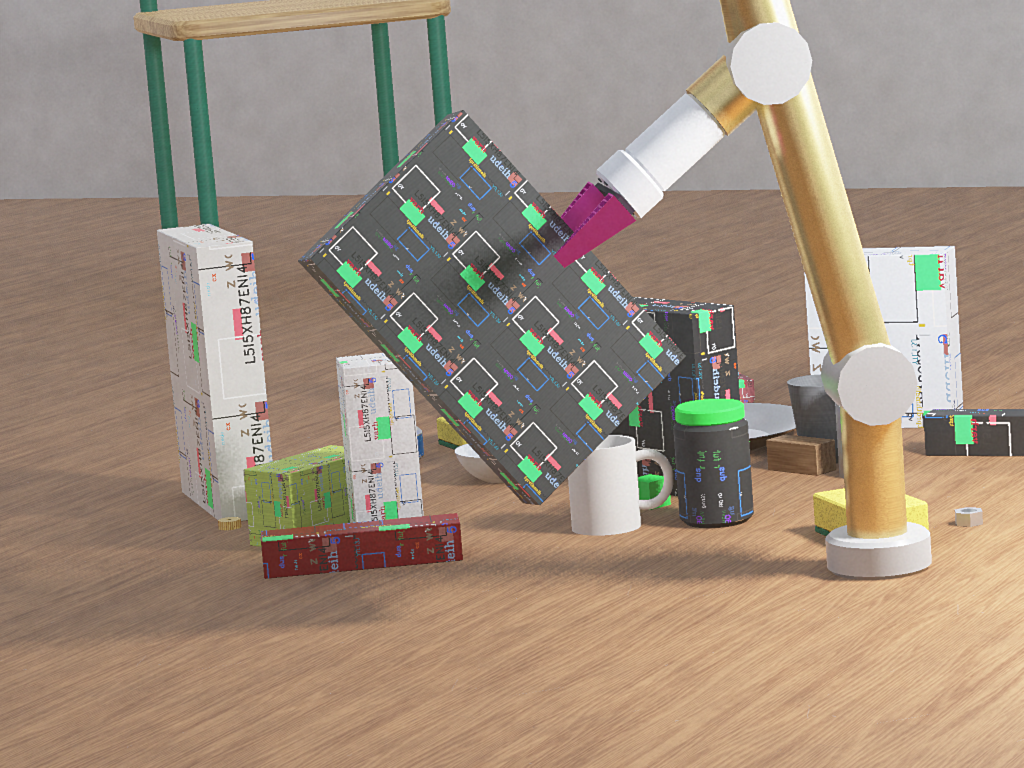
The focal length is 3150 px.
From this photo, how wide is the box at (361, 545)? I need it in meters. Reply in plain English. My estimate is 0.05 metres.
Estimate the camera's range to the box at (361, 545). I need it in meters. Reply in plain English. 3.11 metres from the camera.
Compute the real length of the box at (361, 545). I need it in meters. Reply in plain English. My estimate is 0.20 metres.
Determine the distance from the nut at (968, 517) to the gear at (229, 523). I need it in meters. Reply in plain English. Somewhere around 0.79 metres.
